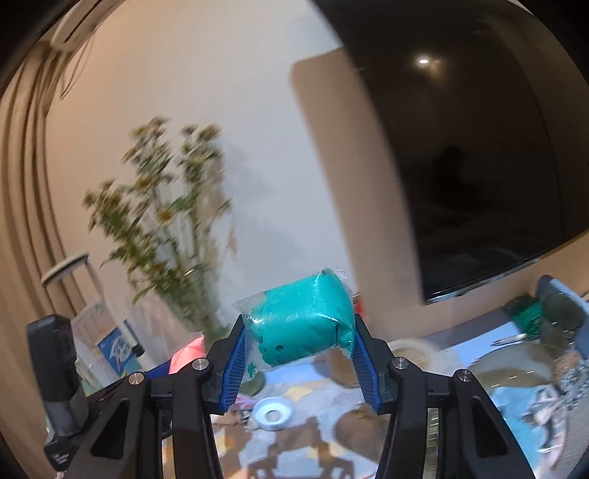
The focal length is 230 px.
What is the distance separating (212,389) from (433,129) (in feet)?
0.982

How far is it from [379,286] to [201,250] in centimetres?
33.1

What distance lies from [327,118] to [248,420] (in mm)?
527

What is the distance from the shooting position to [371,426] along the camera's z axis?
0.250 metres

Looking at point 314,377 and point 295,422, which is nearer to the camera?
point 295,422

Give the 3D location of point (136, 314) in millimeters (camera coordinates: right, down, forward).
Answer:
(-445, 163, 510)

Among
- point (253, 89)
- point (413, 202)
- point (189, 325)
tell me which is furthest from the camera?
point (189, 325)

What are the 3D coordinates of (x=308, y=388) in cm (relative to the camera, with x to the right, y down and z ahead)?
(2.4, 24.6, 37.3)

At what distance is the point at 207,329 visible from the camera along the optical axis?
1.297 ft

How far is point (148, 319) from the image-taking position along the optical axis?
1.657 ft

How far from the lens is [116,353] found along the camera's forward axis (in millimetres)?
448

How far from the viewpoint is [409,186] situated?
0.227 metres

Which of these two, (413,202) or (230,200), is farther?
(230,200)

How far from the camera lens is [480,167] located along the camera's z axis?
0.638 feet

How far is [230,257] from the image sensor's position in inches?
15.86

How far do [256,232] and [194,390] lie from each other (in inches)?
13.10

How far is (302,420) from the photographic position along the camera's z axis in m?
0.303

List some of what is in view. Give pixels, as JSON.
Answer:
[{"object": "white ring", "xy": [273, 409]}]
